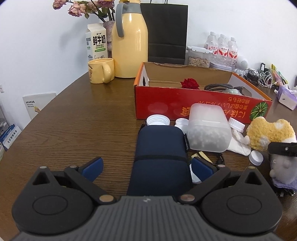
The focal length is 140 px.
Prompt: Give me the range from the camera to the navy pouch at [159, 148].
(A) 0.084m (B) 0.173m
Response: B

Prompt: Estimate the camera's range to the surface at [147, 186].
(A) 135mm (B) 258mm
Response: A

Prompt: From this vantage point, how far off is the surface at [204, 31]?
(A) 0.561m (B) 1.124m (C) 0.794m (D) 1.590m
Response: A

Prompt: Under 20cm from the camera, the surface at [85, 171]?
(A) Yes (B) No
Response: A

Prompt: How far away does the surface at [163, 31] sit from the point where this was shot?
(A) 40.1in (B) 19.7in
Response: B

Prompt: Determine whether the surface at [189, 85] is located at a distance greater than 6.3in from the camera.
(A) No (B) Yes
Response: B

